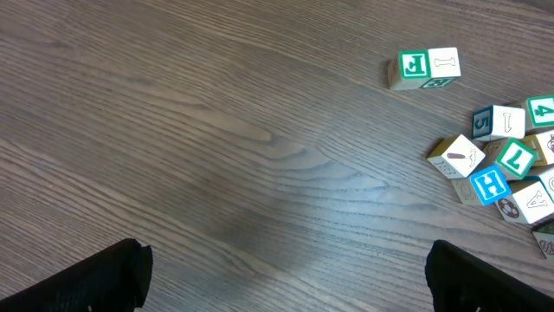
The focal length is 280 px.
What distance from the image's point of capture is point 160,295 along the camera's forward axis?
0.28m

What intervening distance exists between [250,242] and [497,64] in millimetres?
332

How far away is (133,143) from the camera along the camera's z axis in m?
0.30

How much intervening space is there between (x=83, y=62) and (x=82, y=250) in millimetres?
206

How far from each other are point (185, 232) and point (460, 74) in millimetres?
340

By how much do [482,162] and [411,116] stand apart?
0.08m

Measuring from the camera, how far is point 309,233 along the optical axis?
28.7 cm

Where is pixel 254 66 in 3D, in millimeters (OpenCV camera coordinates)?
(-27, -101, 313)

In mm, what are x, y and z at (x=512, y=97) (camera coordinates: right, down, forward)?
(255, -65, 303)

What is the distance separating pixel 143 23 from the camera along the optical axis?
0.32 meters

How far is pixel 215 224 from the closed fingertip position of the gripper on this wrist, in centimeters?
20.8

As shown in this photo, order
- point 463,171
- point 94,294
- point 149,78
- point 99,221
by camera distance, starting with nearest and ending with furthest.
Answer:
point 94,294
point 463,171
point 99,221
point 149,78

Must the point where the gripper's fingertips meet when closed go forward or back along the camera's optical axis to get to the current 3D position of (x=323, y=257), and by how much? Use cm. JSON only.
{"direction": "forward", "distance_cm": 18.9}

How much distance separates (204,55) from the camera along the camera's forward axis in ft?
1.03

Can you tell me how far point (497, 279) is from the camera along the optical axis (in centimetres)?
6.7

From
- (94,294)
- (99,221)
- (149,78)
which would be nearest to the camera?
(94,294)

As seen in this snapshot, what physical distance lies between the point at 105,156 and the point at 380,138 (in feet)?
0.97

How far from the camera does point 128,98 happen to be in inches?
12.20

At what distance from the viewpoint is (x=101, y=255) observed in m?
0.08

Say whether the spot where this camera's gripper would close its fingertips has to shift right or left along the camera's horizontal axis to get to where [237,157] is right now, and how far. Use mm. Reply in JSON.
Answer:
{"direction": "left", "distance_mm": 42}

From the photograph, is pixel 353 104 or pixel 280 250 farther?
pixel 353 104

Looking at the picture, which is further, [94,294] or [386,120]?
[386,120]

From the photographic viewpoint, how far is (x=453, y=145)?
0.27 metres

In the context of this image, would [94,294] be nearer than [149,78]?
Yes

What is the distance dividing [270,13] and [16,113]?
306 millimetres

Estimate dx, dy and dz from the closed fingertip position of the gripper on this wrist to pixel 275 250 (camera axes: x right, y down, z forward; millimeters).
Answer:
(-2, 61, 190)

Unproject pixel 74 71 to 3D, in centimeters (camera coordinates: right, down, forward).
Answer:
(-23.2, -9.7, 31.5)
